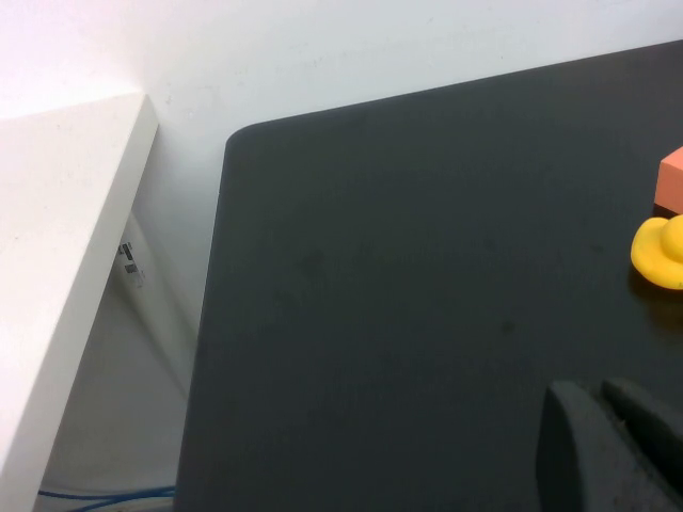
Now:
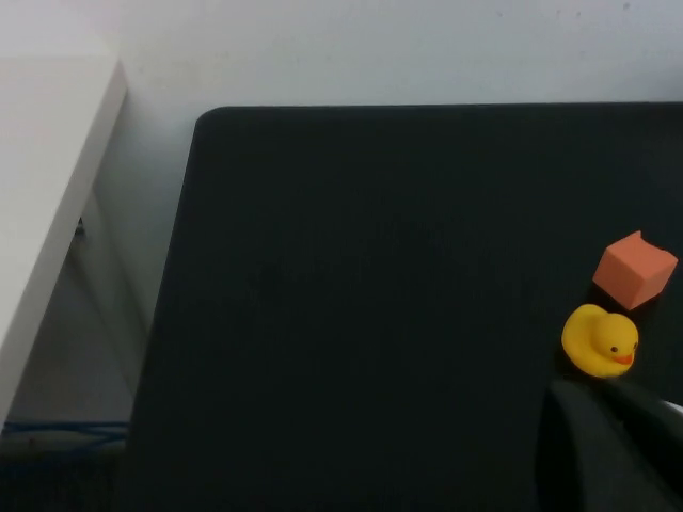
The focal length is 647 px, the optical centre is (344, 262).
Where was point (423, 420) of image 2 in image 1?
[493, 359]
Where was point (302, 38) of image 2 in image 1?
[314, 39]
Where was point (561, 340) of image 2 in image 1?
[631, 259]
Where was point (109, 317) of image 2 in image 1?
[173, 360]
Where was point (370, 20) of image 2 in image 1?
[377, 7]
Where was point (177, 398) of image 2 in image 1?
[234, 377]
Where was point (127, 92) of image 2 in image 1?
[158, 127]
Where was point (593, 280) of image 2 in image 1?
[655, 201]
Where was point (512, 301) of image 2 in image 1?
[570, 235]
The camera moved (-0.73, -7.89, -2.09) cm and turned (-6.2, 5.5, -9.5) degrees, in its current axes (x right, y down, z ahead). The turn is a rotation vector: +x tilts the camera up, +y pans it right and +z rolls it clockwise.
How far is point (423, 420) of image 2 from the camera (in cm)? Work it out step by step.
Match in image 1: (493, 359)
Lens distortion: small
Without the rotation = (493, 359) rotated by (6.2, -5.5, 9.5) degrees = (416, 305)
Shift in y = 305 − 420 = -115 px
Pixels from centre = 305 − 262 = 43 px
Depth = (focal length × move down − pixels from centre × move ahead) / shift = (647 × (-7.89) − 43 × (-2.09)) / (-115) = (-5104.83 − (-89.87)) / (-115) = -5014.96 / (-115) = 43.6 cm
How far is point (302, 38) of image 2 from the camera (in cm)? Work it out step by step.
Match in image 1: (314, 39)
Lens distortion: small
Without the rotation = (314, 39) rotated by (6.2, -5.5, 9.5) degrees = (294, -52)
Shift in y = -52 − 38 = -90 px
Pixels from centre = -52 − 262 = -314 px
Depth = (focal length × move down − pixels from centre × move ahead) / shift = (647 × (-7.89) − (-314) × (-2.09)) / (-90) = (-5104.83 − 656.26) / (-90) = -5761.09 / (-90) = 64.0 cm
